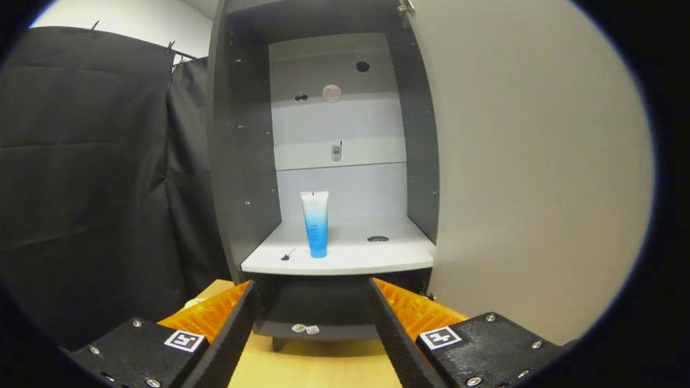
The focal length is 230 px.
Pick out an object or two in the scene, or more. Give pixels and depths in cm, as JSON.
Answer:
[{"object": "cabinet", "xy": [239, 155], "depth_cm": 38.4}, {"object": "white shelf", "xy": [353, 254], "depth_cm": 40.6}, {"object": "blue tube", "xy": [315, 222], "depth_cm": 38.0}]

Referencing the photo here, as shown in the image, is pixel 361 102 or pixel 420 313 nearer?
pixel 420 313

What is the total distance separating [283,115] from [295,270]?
1.470ft

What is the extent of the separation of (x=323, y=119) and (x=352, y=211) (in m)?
0.288

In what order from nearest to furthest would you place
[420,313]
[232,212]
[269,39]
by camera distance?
[420,313]
[232,212]
[269,39]

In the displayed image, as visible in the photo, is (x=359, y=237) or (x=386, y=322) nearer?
(x=386, y=322)

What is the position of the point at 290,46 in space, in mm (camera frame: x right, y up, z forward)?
(-144, 490, 532)

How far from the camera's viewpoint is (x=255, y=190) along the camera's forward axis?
454 mm

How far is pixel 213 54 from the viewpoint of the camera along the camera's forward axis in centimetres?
27.0

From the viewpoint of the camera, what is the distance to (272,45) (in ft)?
1.740

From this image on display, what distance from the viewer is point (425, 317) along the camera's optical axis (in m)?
0.096

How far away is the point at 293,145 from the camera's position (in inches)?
23.17

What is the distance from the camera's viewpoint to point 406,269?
364mm

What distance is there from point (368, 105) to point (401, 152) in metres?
0.166

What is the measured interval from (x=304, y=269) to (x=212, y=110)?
325mm

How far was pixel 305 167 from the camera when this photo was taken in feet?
1.968

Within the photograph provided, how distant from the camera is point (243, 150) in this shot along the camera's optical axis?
1.311 feet

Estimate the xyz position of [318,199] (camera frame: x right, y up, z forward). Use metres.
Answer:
(-0.041, -0.010, 0.365)
